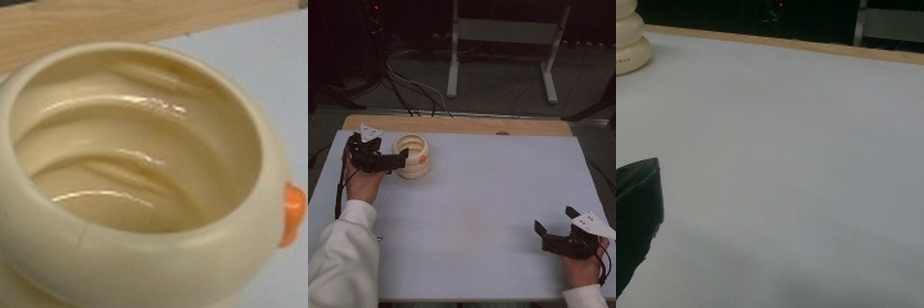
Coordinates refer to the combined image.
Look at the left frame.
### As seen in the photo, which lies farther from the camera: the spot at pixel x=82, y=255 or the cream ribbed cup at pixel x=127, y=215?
The cream ribbed cup at pixel x=127, y=215.

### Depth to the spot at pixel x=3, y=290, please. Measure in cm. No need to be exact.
17 cm.

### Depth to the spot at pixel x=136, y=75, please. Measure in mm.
195 mm.

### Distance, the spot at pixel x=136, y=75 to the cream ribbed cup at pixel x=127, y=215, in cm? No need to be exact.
6 cm.

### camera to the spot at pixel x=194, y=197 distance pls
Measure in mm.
205 mm.

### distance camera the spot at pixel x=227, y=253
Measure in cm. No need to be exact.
15 cm.

